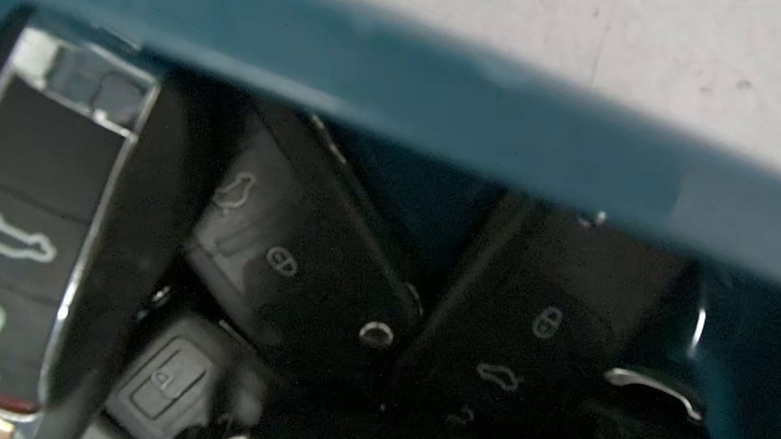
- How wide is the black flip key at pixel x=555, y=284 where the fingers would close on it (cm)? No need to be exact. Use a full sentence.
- The width across the black flip key at pixel x=555, y=284 works out to 3cm.
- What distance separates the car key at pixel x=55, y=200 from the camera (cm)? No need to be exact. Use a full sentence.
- Along the camera's viewing axis, the car key at pixel x=55, y=200 is 6cm out.
